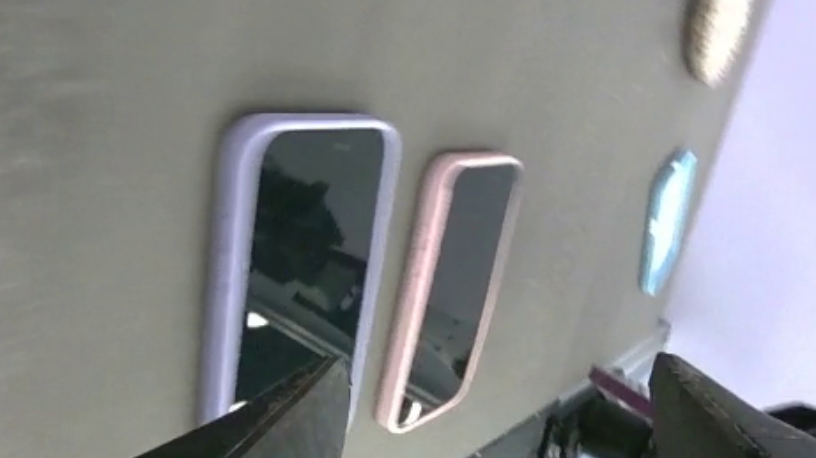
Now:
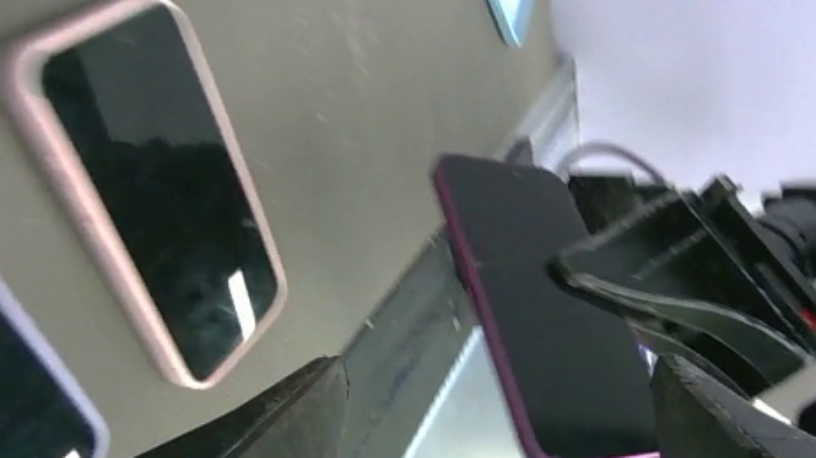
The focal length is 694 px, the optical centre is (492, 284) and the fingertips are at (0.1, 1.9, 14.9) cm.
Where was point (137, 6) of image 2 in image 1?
[507, 162]
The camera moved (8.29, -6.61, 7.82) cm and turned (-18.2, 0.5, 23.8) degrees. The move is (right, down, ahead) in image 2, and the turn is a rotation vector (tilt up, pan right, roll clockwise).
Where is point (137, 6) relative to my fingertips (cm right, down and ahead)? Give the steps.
Same point in image 1: (507, 162)
Lens distortion: small
Corrected for the turn = (507, 162) rotated by (18.2, -0.5, -23.8) degrees = (397, -74)
Parallax in x = 397 - 137 = 260 px
Pixels from centre = 397 - 492 = -95 px
Depth = (focal length × move right - pixels from centre × move ahead) / parallax = (694 × 8.29 - (-95) × 7.82) / 260 = (5753.26 - (-742.9)) / 260 = 6496.16 / 260 = 25.0 cm
Right of the camera ≈ -13.0 cm
Down from the camera ≈ -10.2 cm
Offset = (right, down, depth) - fingertips = (-13.0, -10.2, 25.0) - (0.1, 1.9, 14.9) = (-13.1, -12.1, 10.1) cm
Would the fingertips close on that exact spot? no
